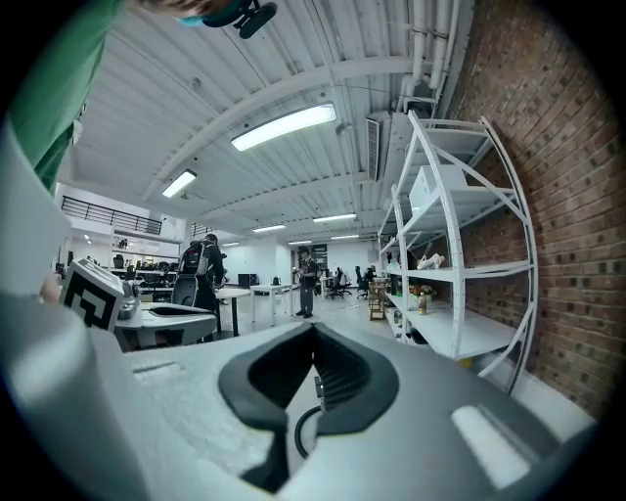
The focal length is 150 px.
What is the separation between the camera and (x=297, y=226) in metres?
5.010

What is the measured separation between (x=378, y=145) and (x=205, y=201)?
4.079 metres

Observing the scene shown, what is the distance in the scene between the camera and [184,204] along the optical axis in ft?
10.666

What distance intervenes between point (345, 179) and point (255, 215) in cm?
314.3

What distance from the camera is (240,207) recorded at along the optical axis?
11.629 ft

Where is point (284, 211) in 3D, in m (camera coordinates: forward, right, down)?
(4.441, -0.944, -1.169)

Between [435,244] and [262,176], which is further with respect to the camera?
[262,176]

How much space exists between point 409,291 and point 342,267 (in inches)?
137.29

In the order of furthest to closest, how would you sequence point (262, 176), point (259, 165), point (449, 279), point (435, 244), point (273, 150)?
point (262, 176) → point (259, 165) → point (273, 150) → point (435, 244) → point (449, 279)

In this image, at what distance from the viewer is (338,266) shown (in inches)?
212.85

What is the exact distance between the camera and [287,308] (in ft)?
12.685

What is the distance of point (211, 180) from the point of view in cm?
249.7

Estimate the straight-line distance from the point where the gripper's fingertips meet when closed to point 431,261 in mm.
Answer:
1203

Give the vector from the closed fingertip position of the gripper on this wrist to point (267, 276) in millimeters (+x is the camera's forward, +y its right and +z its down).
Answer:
(4749, -1601, 874)

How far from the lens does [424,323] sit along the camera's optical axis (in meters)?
0.945

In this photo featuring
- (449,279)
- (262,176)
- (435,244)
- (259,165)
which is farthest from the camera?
(262,176)

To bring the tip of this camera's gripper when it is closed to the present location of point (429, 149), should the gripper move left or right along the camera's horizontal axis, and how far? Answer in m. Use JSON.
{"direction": "right", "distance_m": 0.609}

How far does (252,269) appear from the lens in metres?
4.934

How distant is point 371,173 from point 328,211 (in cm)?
237.3

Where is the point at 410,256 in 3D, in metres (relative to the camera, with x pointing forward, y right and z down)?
(1.556, 1.130, 0.088)

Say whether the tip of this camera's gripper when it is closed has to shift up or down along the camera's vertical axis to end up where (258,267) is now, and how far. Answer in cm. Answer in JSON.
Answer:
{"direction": "down", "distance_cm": 58.3}

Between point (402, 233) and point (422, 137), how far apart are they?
3.187ft

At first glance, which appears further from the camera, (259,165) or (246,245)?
(246,245)

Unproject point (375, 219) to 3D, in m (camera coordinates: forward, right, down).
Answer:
(4.818, 2.095, -1.028)

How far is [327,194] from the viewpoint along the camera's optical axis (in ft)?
11.538

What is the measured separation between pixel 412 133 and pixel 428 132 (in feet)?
3.325

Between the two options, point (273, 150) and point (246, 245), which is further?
point (246, 245)
